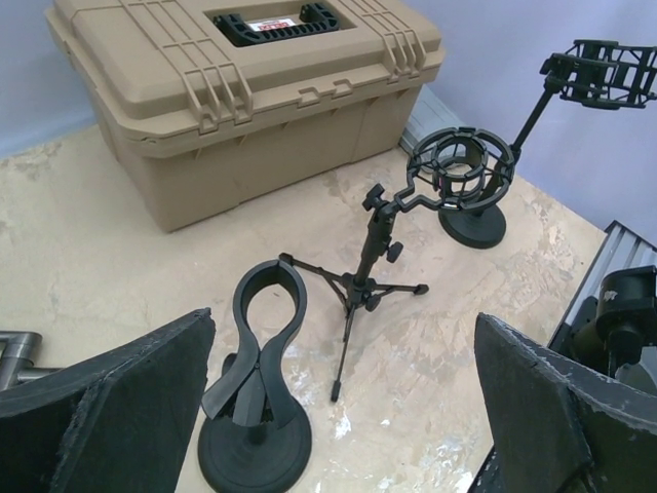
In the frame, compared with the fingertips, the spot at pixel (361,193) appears higher.
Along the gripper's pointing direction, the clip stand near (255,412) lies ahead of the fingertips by 1.5 cm.
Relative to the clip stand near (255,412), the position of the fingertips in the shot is higher.
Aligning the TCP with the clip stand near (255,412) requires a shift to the left.
